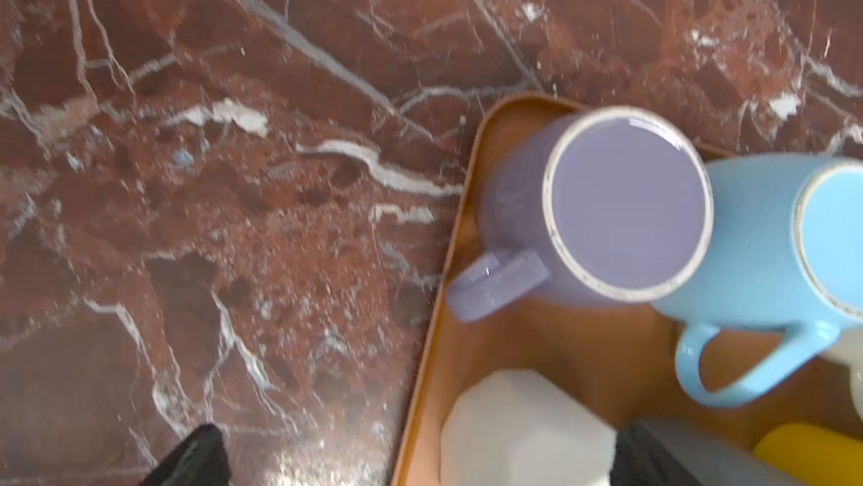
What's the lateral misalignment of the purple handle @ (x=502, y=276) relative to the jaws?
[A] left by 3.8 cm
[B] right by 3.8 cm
B
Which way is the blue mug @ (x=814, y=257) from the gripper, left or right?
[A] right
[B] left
A
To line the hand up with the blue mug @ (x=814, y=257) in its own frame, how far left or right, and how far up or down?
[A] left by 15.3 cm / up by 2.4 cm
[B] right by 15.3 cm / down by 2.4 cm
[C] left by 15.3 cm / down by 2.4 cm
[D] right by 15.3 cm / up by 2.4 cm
B
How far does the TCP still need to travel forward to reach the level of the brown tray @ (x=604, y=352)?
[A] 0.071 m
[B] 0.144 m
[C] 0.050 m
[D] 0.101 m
B
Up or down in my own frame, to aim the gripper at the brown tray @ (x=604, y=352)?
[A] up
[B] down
B
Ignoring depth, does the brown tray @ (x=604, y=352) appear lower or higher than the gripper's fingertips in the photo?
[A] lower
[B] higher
B
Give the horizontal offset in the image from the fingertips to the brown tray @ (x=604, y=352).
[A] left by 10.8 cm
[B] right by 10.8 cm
B
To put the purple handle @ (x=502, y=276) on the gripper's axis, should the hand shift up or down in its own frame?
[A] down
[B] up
A
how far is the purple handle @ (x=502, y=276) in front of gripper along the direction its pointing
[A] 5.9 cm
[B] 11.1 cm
B
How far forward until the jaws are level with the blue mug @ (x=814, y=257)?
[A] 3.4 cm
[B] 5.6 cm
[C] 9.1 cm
C
